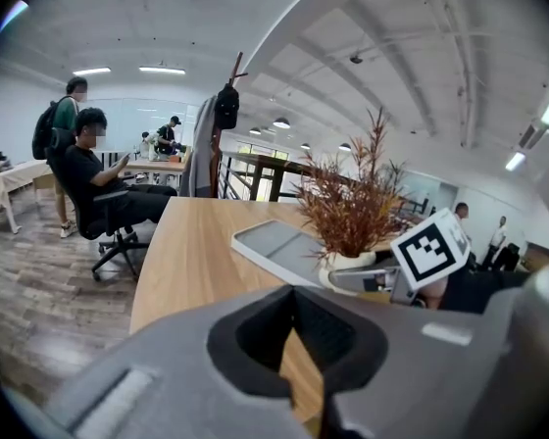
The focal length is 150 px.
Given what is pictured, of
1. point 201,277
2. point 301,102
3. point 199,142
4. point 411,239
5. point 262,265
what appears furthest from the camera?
point 301,102

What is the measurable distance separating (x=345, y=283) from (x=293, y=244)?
0.236 meters

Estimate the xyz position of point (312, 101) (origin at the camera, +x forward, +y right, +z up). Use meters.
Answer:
(4.319, 1.289, 4.269)

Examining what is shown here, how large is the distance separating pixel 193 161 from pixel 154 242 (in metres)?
0.715

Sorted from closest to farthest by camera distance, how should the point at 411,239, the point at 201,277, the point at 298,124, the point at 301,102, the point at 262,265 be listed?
the point at 411,239
the point at 201,277
the point at 262,265
the point at 301,102
the point at 298,124

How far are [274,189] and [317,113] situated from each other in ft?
20.032

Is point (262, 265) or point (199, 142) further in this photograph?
point (199, 142)

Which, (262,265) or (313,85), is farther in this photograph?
(313,85)

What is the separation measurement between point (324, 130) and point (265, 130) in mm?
2800

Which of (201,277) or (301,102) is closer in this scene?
(201,277)

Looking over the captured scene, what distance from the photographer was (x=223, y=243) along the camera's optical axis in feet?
1.307

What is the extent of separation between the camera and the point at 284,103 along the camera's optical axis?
4.819 metres

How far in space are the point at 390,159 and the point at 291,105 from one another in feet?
15.562

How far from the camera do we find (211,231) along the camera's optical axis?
441mm

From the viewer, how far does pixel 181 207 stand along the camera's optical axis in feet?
1.807

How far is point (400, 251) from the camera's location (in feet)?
0.455

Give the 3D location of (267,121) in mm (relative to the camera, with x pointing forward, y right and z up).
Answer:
(6096, -409, 4529)

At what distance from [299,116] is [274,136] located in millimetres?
1498

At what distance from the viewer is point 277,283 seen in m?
0.302

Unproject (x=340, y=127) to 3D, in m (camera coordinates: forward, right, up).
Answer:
(5.673, 2.977, 4.217)

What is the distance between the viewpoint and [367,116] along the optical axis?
14.164ft

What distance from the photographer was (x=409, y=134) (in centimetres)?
396.7

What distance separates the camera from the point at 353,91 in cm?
318.7
